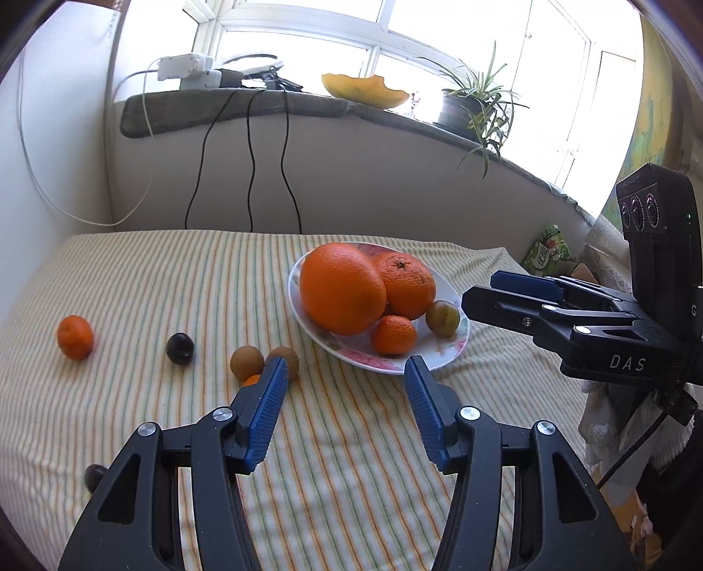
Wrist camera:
Input: If this photo were flipped left-to-right, on which side would the potted plant appear, left or right?
Output: left
Input: Would the potted plant lead if the potted plant and the tangerine at (342, 290) got reeled in toward the camera together?
Output: no
Input: If this photo were rotated 90 degrees counterclockwise, would the tangerine at (342, 290) be above or below the potted plant?
Output: below
Input: Tearing strips off a print of this image starting at its top, which of the tangerine at (342, 290) or the potted plant is torn away first?
Output: the potted plant
Input: Suppose both were swapped for identical balls at the same spots. Which ball would appear tinier, the potted plant or the tangerine at (342, 290)?
Output: the potted plant
